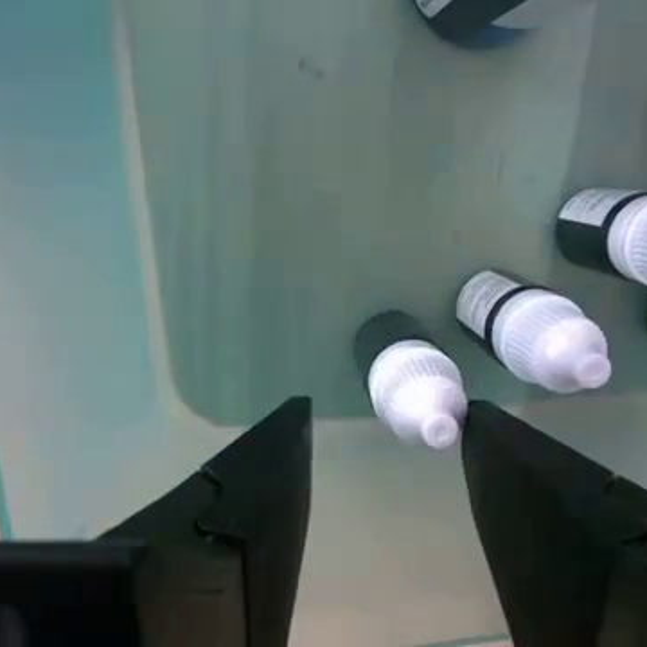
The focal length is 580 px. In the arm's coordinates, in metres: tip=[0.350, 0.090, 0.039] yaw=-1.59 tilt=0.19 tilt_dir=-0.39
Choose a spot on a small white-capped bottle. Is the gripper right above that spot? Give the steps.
Small white-capped bottle: pixel (416, 376)
Spot straight below the gripper: (400, 430)
Offset right in the picture ≈ 0.003 m
Offset up in the picture ≈ 0.010 m
Picture right, in the arm's axes = (cos(yaw), sin(yaw)) = (cos(-1.59), sin(-1.59)) = (-0.019, -1.000)
Picture up, in the arm's axes = (-sin(yaw), cos(yaw)) = (1.000, -0.019)
Move = offset right × picture right + offset up × picture up = 0.003 × (-0.019, -1.000) + 0.010 × (1.000, -0.019) = (0.010, -0.003) m
Goal = tip + move = (0.350, 0.090) + (0.010, -0.003) = (0.360, 0.087) m
Length of the move = √(0.010² + (-0.003)²) = 0.010 m
Lined up (within 0.02 m)? 0.010 < 0.02, so yes
